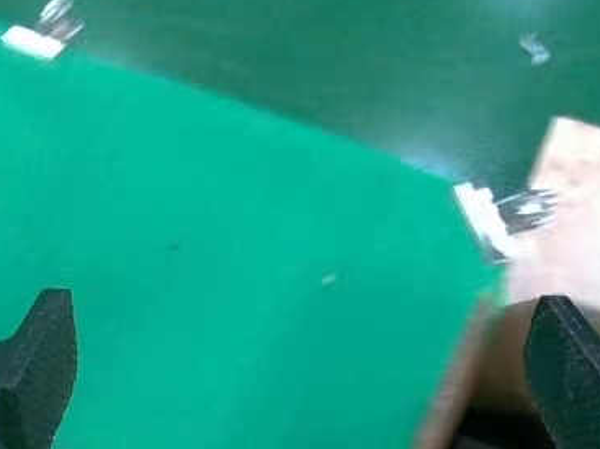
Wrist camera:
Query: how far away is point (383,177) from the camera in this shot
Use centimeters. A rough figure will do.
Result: 58 centimeters
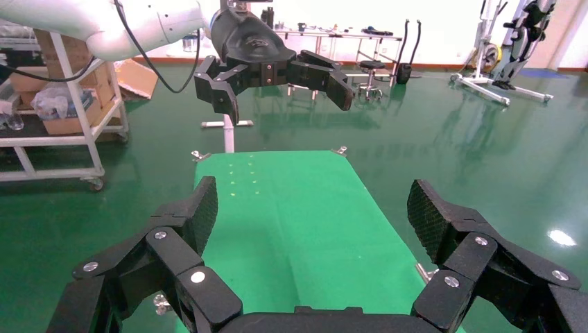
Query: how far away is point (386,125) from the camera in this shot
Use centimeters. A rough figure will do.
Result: 321 centimeters
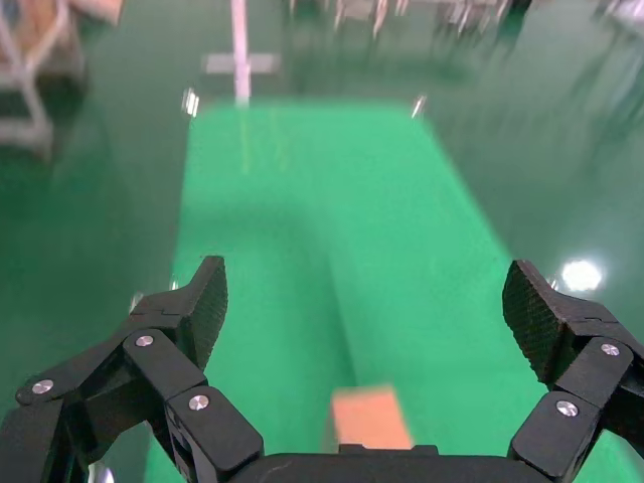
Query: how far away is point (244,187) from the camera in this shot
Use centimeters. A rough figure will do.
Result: 90 centimeters
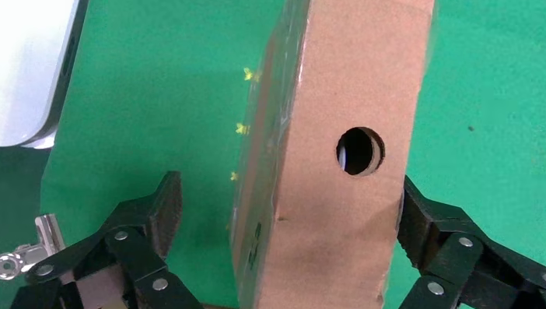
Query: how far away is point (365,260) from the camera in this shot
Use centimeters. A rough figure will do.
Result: 13 centimeters
